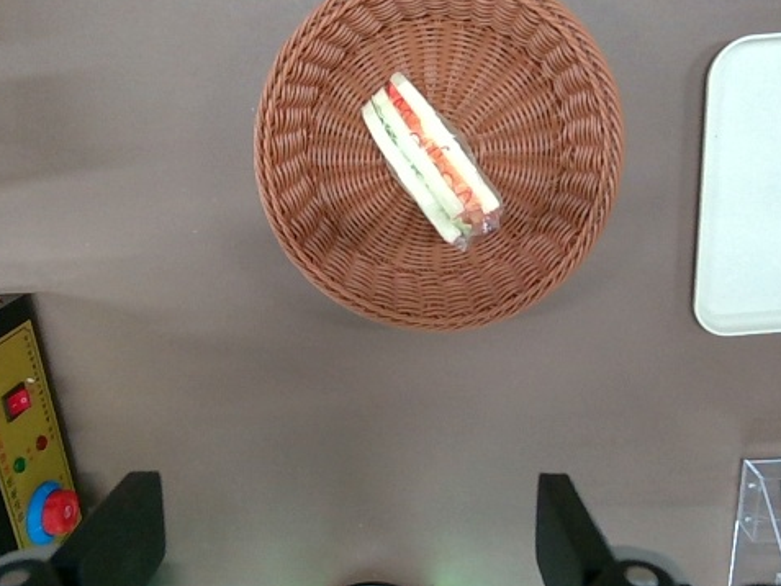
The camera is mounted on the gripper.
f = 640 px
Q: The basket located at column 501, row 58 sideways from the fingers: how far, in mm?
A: 95 mm to the right
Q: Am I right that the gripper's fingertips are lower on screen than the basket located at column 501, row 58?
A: yes
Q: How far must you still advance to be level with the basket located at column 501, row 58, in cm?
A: 38.6 cm
